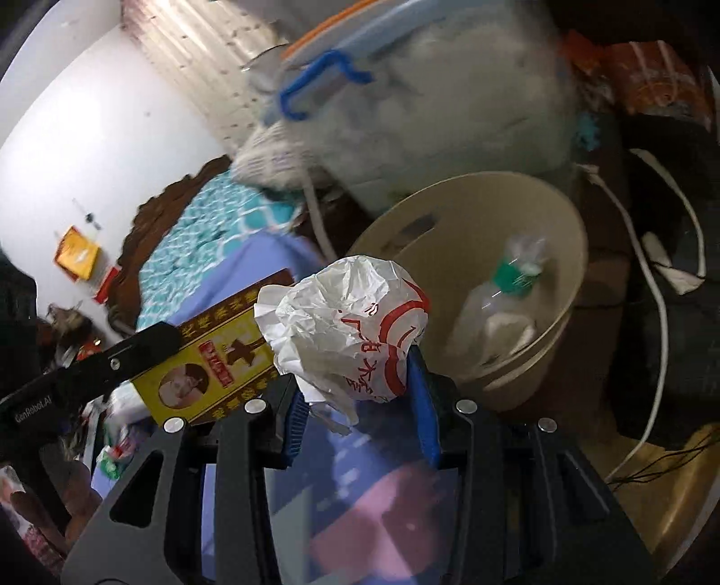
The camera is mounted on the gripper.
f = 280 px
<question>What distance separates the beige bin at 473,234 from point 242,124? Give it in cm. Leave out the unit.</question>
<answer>205.2</answer>
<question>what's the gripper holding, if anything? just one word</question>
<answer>wrapper</answer>
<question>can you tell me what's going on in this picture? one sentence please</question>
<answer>a black gripper is holding a crumpled white wrapper with red markings near a beige bin with a plastic bottle in it, in a cluttered room with a bed.</answer>
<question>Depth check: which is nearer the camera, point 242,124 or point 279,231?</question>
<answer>point 279,231</answer>
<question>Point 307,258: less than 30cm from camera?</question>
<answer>no</answer>
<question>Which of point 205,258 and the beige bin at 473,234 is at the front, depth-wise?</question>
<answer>beige bin at 473,234</answer>
